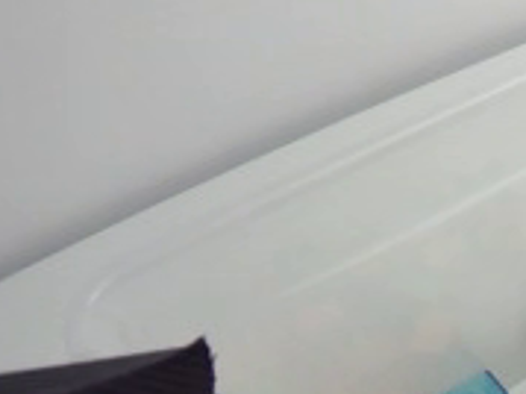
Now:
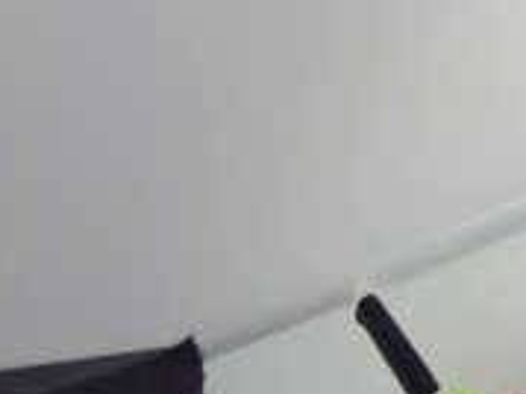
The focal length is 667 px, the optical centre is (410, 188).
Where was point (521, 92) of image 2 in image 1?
out of view
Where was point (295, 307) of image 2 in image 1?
[71, 219]
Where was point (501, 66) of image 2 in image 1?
out of view
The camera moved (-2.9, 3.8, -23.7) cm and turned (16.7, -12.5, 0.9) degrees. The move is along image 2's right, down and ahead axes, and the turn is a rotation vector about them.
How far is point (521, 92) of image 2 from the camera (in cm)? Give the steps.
In image 1: out of view, so can't triangulate
Depth ≈ 74.0 cm
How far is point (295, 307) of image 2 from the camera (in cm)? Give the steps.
In image 1: (71, 219)
Lens distortion: too large to triangulate
Depth ≈ 73.2 cm
